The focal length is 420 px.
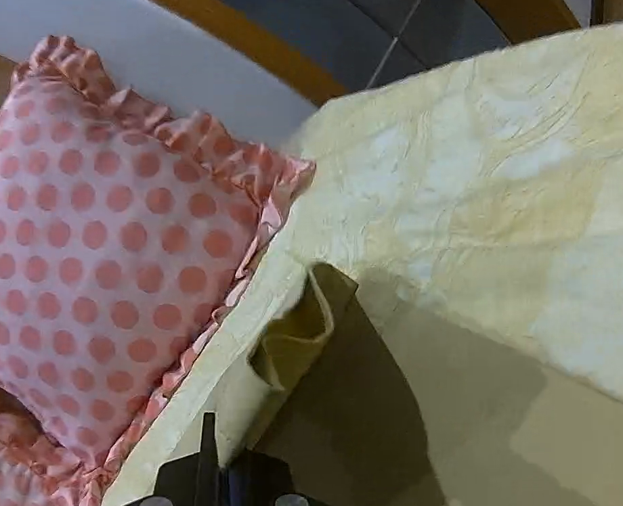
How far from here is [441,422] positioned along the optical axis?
5.37 inches

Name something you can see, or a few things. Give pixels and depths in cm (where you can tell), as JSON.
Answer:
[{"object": "pale yellow bedspread", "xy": [562, 162], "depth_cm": 15.3}, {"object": "pant leg hem", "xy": [294, 339]}]

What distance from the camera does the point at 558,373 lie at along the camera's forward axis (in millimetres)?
111

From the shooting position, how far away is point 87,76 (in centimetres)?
46.5

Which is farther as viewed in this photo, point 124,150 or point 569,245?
point 124,150

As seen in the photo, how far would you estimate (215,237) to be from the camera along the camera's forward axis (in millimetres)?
398

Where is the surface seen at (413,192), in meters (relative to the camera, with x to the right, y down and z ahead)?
(0.060, -0.036, 0.237)

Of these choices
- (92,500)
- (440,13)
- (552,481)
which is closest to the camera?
(552,481)

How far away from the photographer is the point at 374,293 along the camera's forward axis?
0.709 feet

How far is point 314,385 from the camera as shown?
0.21m

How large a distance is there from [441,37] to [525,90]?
1.16 m

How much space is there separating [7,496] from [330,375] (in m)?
0.52

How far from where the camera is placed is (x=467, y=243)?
179 millimetres

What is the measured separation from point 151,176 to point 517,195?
340mm

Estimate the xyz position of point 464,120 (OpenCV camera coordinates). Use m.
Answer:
(0.094, -0.081, 0.231)

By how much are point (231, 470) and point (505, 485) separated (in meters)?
0.08

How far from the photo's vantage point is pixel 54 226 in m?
0.37

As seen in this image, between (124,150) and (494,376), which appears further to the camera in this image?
(124,150)
